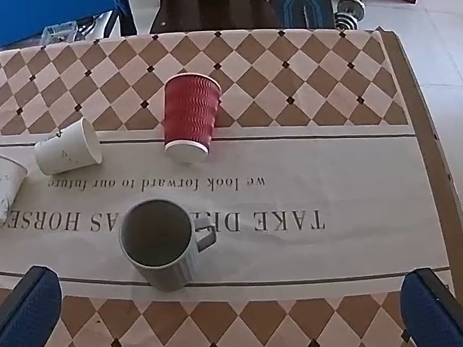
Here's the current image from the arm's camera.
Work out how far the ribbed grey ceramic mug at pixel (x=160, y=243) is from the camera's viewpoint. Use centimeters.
Approximately 49.3cm.
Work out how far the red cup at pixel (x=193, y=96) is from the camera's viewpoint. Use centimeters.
Approximately 59.8cm.
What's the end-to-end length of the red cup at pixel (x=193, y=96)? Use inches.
5.3in or so.
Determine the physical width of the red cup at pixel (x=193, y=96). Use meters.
About 0.076m across.
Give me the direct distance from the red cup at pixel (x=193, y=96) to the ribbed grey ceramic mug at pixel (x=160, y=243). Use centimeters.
It comes to 22.3cm.
